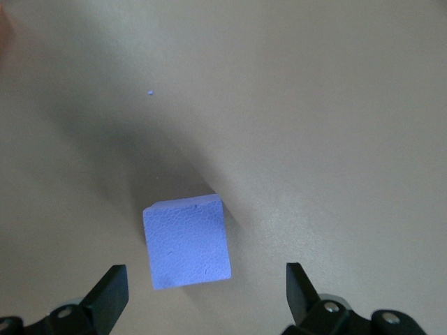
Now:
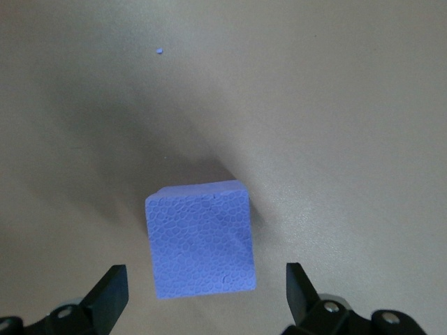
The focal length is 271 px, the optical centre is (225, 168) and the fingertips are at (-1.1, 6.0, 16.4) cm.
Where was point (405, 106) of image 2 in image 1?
[349, 130]
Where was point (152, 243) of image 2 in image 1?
[149, 245]
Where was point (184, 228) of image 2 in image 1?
[173, 232]
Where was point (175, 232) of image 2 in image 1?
[167, 235]
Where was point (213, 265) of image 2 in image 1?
[197, 260]
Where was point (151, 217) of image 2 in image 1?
[148, 224]
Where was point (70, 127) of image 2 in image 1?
[77, 155]
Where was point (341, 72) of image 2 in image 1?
[296, 104]
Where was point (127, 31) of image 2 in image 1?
[124, 78]
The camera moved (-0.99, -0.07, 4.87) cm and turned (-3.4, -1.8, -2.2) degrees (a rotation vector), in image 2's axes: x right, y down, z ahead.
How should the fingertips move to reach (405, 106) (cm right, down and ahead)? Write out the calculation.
In image 1: (349, 130)
Lens distortion: small
With the camera's turn undone = (349, 130) rotated by (3.4, 1.8, 2.2) degrees = (362, 118)
Shift in x = 362 - 405 = -43 px
Pixels from centre = 362 - 225 = 137 px
Depth = (focal length * move right - pixels from centre * move ahead) / shift = (271 * (-0.99) - 137 * 4.87) / (-43) = (-268.29 - 667.19) / (-43) = -935.48 / (-43) = 21.8 cm
Right of the camera ≈ 14.7 cm
Down from the camera ≈ -5.0 cm
Offset = (right, down, depth) - fingertips = (14.7, -5.0, 21.8) - (-1.1, 6.0, 16.4) = (15.8, -11.0, 5.4) cm
Would closing now pinch that exact spot? no
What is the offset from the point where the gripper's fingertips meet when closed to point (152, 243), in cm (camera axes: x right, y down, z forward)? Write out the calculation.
In image 1: (149, 245)
Lens distortion: small
With the camera's turn undone = (149, 245) rotated by (3.4, 1.8, 2.2) degrees = (157, 225)
Shift in y = 225 - 243 = -18 px
Pixels from centre = 225 - 168 = 57 px
Depth = (focal length * move down - pixels from centre * move ahead) / shift = (271 * (-0.07) - 57 * 4.87) / (-18) = (-18.97 - 277.59) / (-18) = -296.56 / (-18) = 16.5 cm
Right of the camera = (x - centre x) * depth / focal length = (152 - 225) * 16.5 / 271 = -4.4 cm
Down from the camera = (y - centre y) * depth / focal length = (243 - 168) * 16.5 / 271 = 4.6 cm
Offset = (right, down, depth) - fingertips = (-4.4, 4.6, 16.5) - (-1.1, 6.0, 16.4) = (-3.3, -1.4, 0.1) cm
Would closing now pinch that exact spot? maybe
